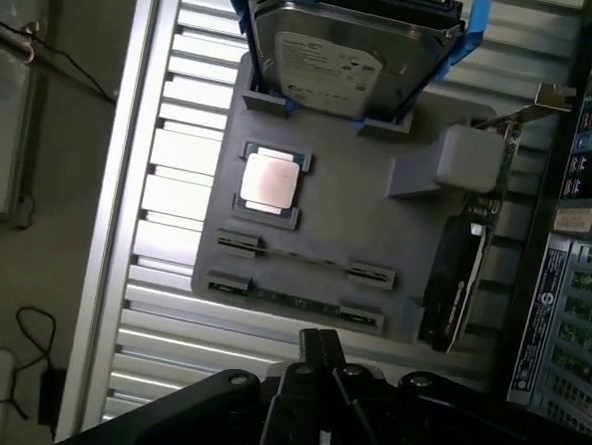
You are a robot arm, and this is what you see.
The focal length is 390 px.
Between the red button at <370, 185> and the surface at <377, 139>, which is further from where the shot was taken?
I don't see any red button in this image.
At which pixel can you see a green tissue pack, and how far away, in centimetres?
The camera can't see the green tissue pack from here.
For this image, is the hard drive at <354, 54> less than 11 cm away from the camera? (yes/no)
No
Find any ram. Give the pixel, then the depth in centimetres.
<291, 298>, 32.9 cm
